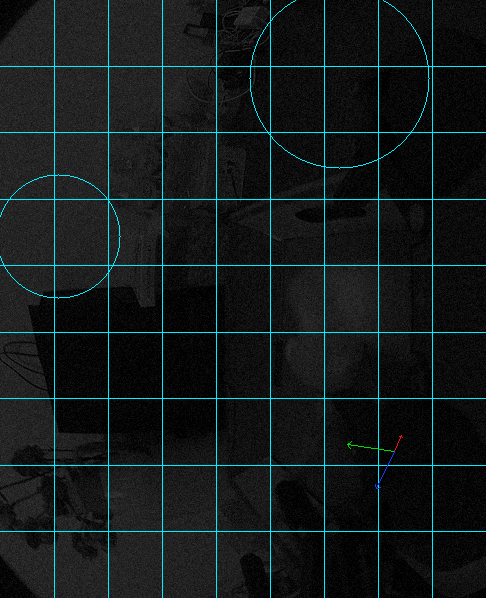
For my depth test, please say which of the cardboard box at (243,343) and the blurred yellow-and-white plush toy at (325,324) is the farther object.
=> cardboard box
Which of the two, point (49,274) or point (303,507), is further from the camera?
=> point (49,274)
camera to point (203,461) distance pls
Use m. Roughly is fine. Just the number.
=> 0.37
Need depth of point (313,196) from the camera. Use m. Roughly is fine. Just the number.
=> 0.18
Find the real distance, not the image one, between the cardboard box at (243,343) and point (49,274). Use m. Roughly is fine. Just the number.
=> 0.39
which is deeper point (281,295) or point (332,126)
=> point (281,295)
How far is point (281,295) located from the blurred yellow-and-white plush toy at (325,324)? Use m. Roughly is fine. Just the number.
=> 0.14
